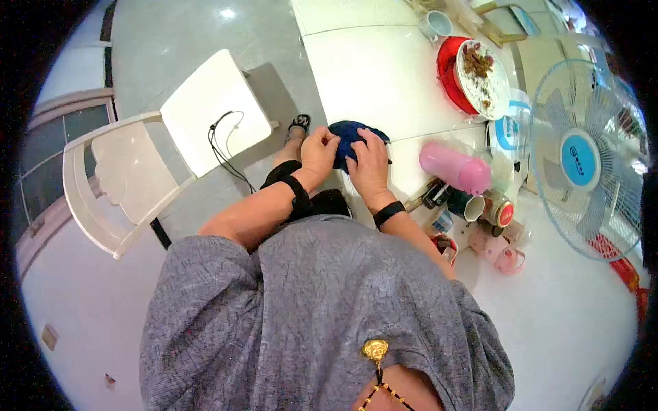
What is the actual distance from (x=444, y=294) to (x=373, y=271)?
0.098 metres

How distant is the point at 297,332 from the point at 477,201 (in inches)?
22.75

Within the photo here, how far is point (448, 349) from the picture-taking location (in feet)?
0.531

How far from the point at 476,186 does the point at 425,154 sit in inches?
6.78

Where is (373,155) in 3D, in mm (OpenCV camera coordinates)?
(75, -131, 407)

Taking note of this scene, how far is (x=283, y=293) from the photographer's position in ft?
0.591

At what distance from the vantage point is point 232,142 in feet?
2.265

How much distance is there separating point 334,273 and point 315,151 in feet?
0.915

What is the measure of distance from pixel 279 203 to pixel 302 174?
0.262ft

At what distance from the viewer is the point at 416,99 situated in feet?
1.396

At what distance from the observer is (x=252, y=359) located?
108mm

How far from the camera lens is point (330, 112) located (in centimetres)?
42.6

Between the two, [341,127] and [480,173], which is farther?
[341,127]

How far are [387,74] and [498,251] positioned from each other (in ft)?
2.024

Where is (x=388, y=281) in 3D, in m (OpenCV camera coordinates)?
(0.056, 0.064, 0.210)

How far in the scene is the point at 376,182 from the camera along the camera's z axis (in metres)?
0.419

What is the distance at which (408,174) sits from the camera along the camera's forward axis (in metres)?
0.512

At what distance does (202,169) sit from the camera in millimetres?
707

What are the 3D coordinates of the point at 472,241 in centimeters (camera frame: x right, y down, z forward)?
(50.7, 7.8, 66.0)
